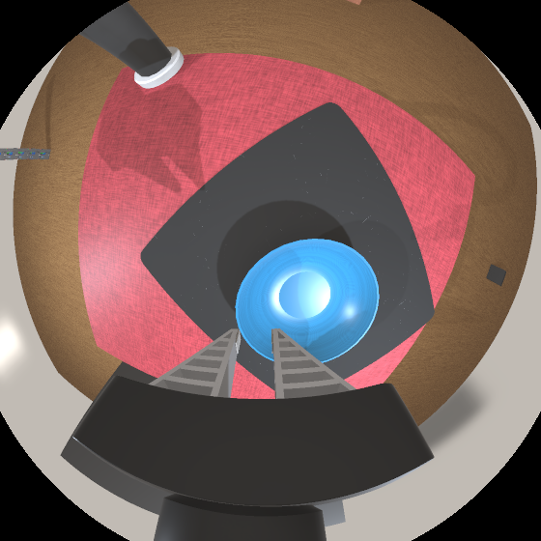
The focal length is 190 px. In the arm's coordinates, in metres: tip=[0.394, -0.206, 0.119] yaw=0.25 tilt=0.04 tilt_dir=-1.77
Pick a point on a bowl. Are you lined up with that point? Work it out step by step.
Bowl: pixel (308, 298)
Going straight down, the gripper lands at: (263, 274)
Error right in the picture ~ 0.066 m
Error up in the picture ~ -0.046 m
Picture right, in the arm's axes = (cos(yaw), sin(yaw)) = (cos(0.25), sin(0.25)) = (0.969, 0.247)
Picture up, in the arm's axes = (-sin(yaw), cos(yaw)) = (-0.247, 0.969)
Move = error right * picture right + error up * picture up = 0.066 * (0.969, 0.247) + (-0.046) * (-0.247, 0.969) = (0.075, -0.028) m
New position = tip + move = (0.394, -0.206) + (0.075, -0.028) = (0.469, -0.234) m
Length of the move = sqrt(0.075**2 + (-0.028)**2) = 0.080 m
Lined up (within 0.02 m)? 0.080 >= 0.02, so no
